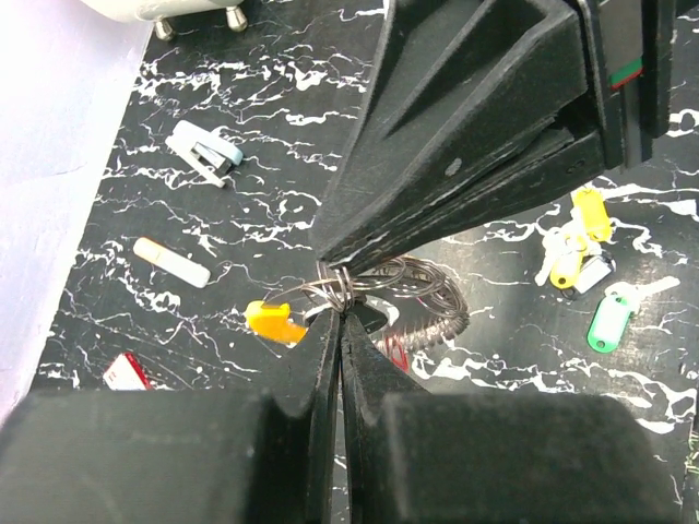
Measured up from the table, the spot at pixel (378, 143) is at 299 mm.
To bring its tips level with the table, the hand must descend 266 mm.
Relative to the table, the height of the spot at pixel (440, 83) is 307 mm.
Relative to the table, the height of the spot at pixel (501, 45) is 309 mm.
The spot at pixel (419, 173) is 310 mm above the table.
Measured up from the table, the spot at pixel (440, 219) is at 290 mm.
